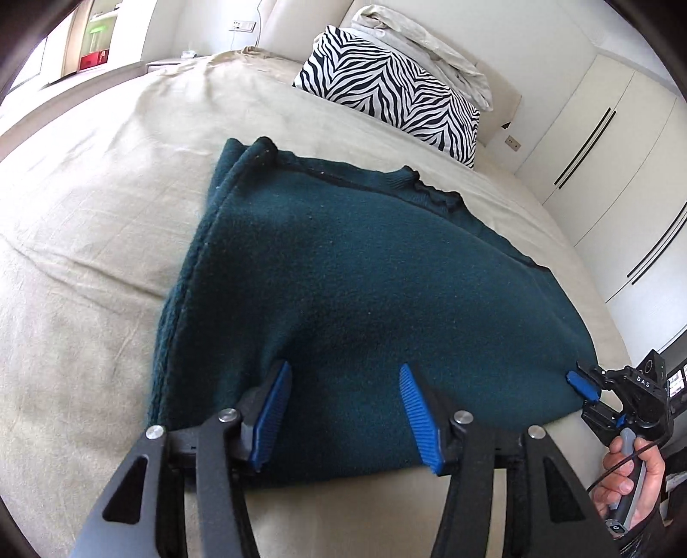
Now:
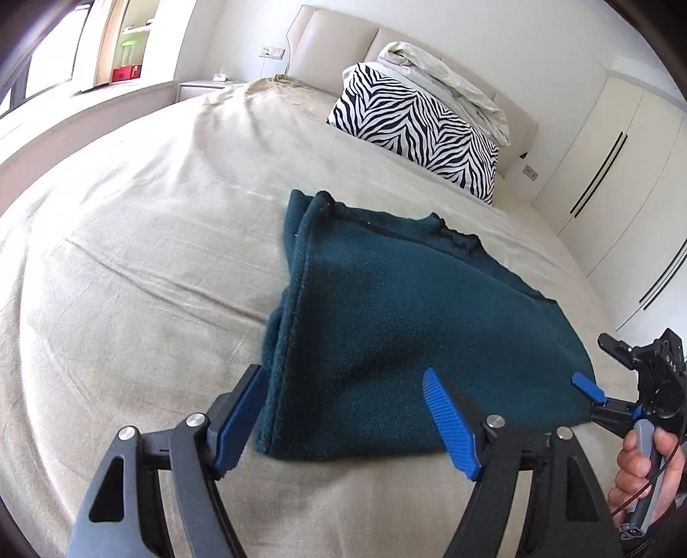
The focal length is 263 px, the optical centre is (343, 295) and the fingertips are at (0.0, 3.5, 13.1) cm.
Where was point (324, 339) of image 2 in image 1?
[235, 321]
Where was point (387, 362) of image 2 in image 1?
[323, 352]
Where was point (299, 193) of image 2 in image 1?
[236, 143]
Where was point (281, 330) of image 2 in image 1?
[169, 309]
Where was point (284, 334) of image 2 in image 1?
[171, 314]
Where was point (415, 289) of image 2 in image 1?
[378, 251]
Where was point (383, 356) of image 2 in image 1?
[315, 346]
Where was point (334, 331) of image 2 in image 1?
[248, 309]
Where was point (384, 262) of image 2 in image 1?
[336, 217]
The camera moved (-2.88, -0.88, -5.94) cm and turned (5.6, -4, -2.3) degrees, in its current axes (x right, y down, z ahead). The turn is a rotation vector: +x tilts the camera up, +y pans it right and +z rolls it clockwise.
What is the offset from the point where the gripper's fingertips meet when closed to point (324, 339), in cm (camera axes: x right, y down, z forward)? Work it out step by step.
Match in image 1: (235, 321)
Lens distortion: small
Corrected for the turn = (235, 321) rotated by (-5.6, 4, 2.3) degrees = (253, 342)
Disparity in x = 253 - 324 = -71 px
Pixels from centre = 253 - 343 = -90 px
Depth = (focal length × move right - pixels from centre × move ahead) / disparity = (263 × (-2.88) - (-90) × (-5.94)) / (-71) = (-757.44 - 534.6) / (-71) = -1292.04 / (-71) = 18.2 cm
Right of the camera = (x - centre x) × depth / focal length = (324 - 343) × 18.2 / 263 = -1.3 cm
Down from the camera = (y - centre y) × depth / focal length = (339 - 295) × 18.2 / 263 = 3.0 cm
From the fingertips = (right, down, depth) - fingertips = (-1.3, 3.0, 18.2) - (0.0, 3.5, 13.1) = (-1.3, -0.5, 5.1) cm
Is that point where the fingertips would close? no
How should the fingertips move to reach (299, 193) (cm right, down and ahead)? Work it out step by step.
Match in image 1: (236, 143)
Lens distortion: too large to triangulate
Depth ≈ 27.7 cm
Right of the camera ≈ -4.9 cm
Down from the camera ≈ -11.5 cm
From the fingertips = (right, down, depth) - fingertips = (-4.9, -11.5, 27.7) - (0.0, 3.5, 13.1) = (-4.9, -15.0, 14.6) cm
Is that point where the fingertips would close? no
